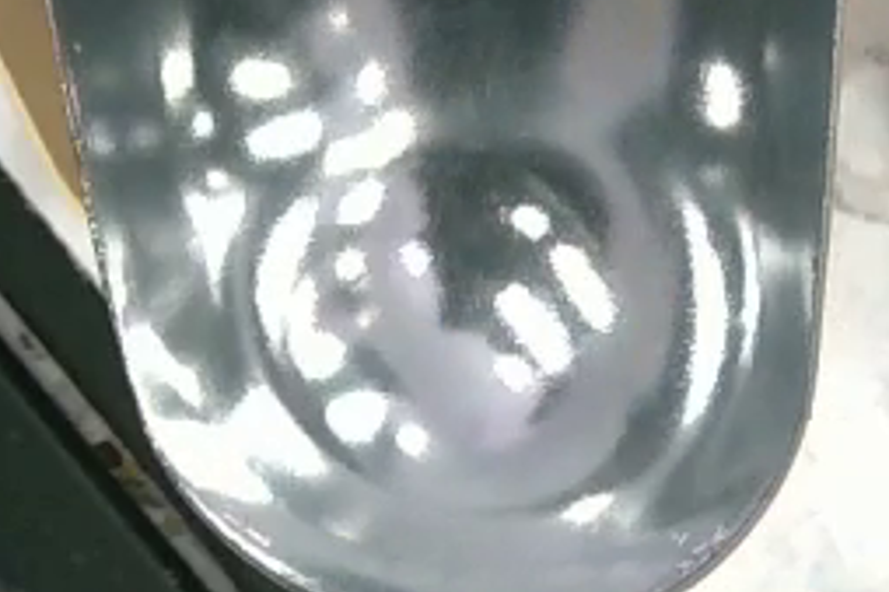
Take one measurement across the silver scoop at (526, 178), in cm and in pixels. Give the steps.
Physical span ≈ 6.2 cm
Edge pixels: (85, 178), (827, 178)
Span in the image = 827 - 85 = 742 px
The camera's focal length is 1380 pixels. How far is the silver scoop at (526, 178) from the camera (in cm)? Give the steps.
Distance from the camera = focal length * physical span / span in the image = 1380 * 6.2 / 742 = 11.5 cm
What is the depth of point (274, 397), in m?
0.124
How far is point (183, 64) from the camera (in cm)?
11.4
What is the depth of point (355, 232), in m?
0.120
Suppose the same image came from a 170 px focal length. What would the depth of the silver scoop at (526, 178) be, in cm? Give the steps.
Distance from the camera = focal length * physical span / span in the image = 170 * 6.2 / 742 = 1.4 cm
